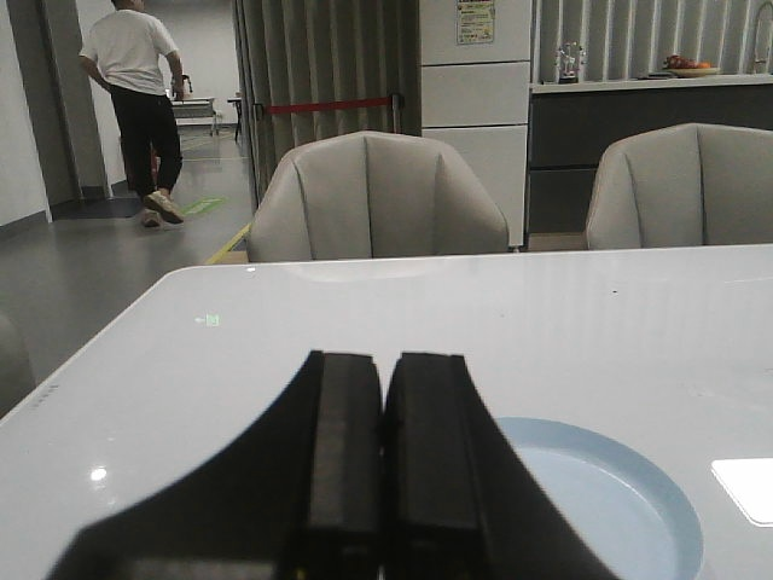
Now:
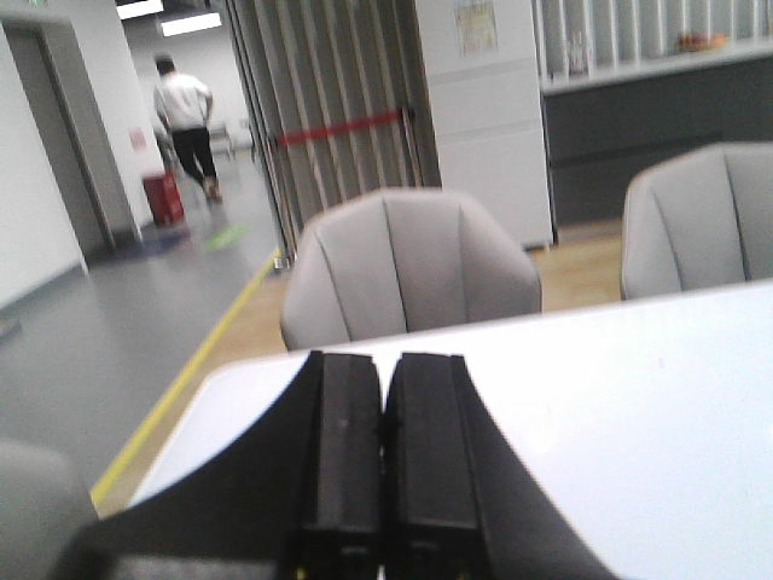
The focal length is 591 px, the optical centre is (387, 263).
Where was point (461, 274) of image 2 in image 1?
[433, 220]
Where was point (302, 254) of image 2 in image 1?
[277, 180]
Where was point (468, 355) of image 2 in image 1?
[430, 274]
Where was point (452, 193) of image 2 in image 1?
[432, 140]
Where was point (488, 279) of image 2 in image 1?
[458, 226]
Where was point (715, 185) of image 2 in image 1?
[686, 158]
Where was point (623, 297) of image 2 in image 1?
[588, 248]
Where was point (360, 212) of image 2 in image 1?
[340, 145]
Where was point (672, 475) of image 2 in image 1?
[614, 363]
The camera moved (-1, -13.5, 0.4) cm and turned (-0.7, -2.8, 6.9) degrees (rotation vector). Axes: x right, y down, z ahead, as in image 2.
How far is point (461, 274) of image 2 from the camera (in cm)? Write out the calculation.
Same point in image 1: (433, 220)
Lens distortion: small
Corrected for the turn = (433, 220) rotated by (0.7, 2.8, -6.9) degrees = (456, 206)
Disparity in y = 206 - 274 = -68 px
Pixels from centre = 206 - 263 = -57 px
Depth = (focal length * move down - pixels from centre * move ahead) / disparity = (591 * (-13.5) - (-57) * 0.4) / (-68) = (-7978.5 - (-22.8)) / (-68) = -7955.7 / (-68) = 117.0 cm
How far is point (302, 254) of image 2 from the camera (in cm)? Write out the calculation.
Same point in image 1: (277, 180)
Lens distortion: small
Corrected for the turn = (277, 180) rotated by (0.7, 2.8, -6.9) degrees = (297, 185)
Disparity in y = 185 - 254 = -69 px
Pixels from centre = 185 - 263 = -78 px
Depth = (focal length * move down - pixels from centre * move ahead) / disparity = (591 * (-13.5) - (-78) * 0.4) / (-69) = (-7978.5 - (-31.2)) / (-69) = -7947.3 / (-69) = 115.2 cm
